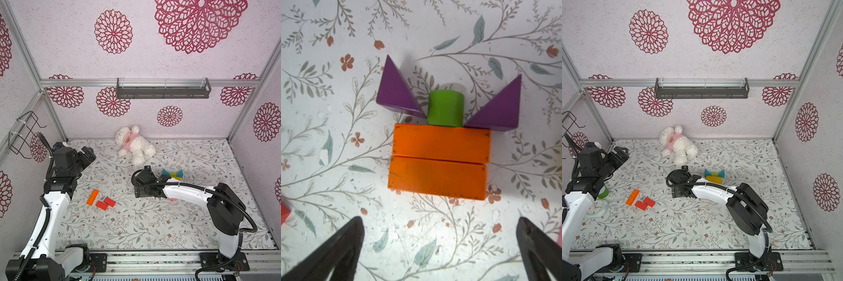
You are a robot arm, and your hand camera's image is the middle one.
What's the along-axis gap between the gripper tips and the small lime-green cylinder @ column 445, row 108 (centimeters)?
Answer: 7.6 centimeters.
